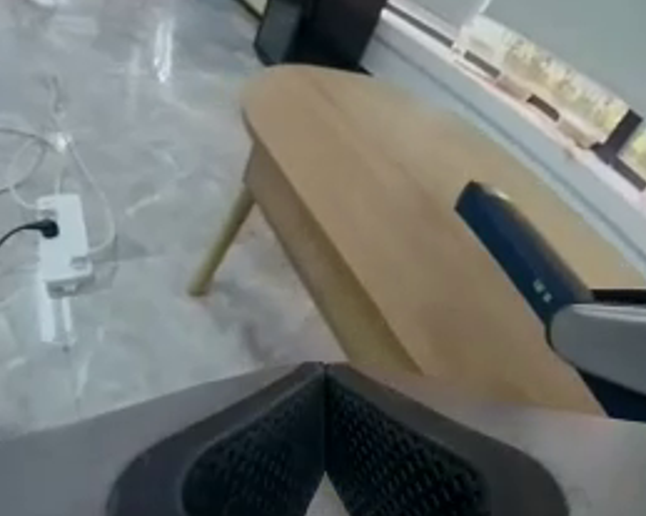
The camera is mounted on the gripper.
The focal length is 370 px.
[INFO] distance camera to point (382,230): 0.32 m
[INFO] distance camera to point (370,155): 0.41 m
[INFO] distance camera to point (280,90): 0.44 m
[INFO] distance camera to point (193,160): 0.98 m
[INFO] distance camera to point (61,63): 1.02 m
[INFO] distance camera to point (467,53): 1.56 m
